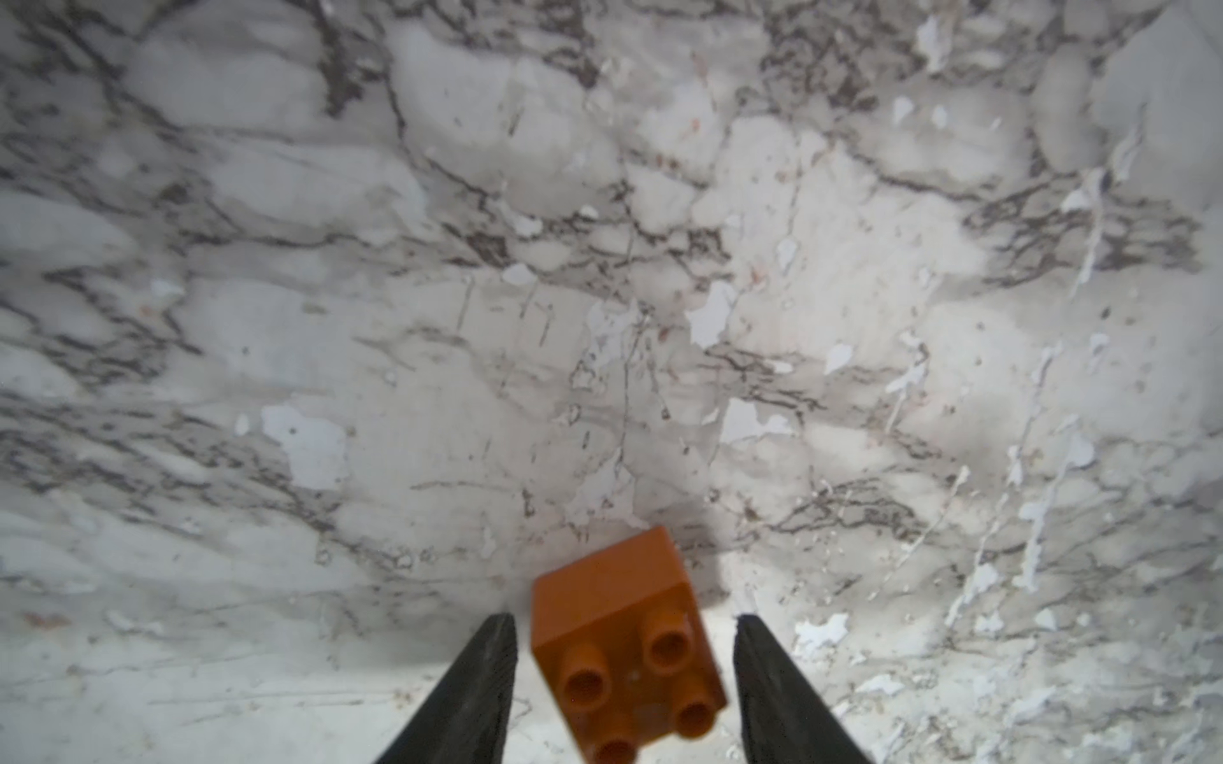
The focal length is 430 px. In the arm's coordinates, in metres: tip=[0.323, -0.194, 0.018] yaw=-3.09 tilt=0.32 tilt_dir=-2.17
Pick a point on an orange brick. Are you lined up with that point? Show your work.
Orange brick: at (625, 654)
Going straight down, the gripper lands at: (617, 632)
Gap right in the image ≈ -0.001 m
Gap up in the image ≈ 0.007 m, ignoring height (the point only appears below the landing spot because of the viewpoint)
Image right, in the arm's axes = (cos(yaw), sin(yaw)) = (cos(-3.09), sin(-3.09)) = (-0.999, -0.052)
Image up, in the arm's axes = (-sin(yaw), cos(yaw)) = (0.052, -0.999)
Move = gap right * image right + gap up * image up = -0.001 * (-0.999, -0.052) + 0.007 * (0.052, -0.999) = (0.001, -0.007) m
New position = tip + move = (0.323, -0.194) + (0.001, -0.007) = (0.324, -0.201) m
Length of the move = sqrt(0.001^2 + (-0.007)^2) = 0.007 m
Lined up (within 0.02 m)? 0.007 < 0.02, so yes
